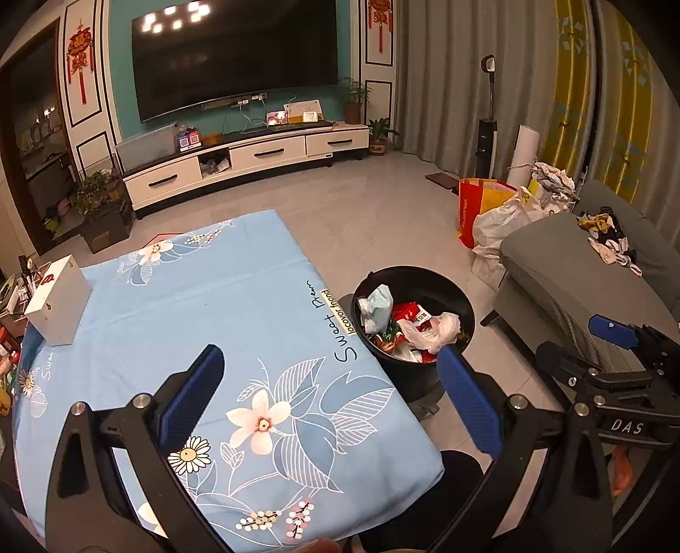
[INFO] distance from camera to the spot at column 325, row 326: 41.2 cm
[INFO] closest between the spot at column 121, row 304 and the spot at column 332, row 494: the spot at column 332, row 494
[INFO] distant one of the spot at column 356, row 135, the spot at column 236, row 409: the spot at column 356, row 135
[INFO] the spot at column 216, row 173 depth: 174.1 cm
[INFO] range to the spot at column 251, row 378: 34.4 cm
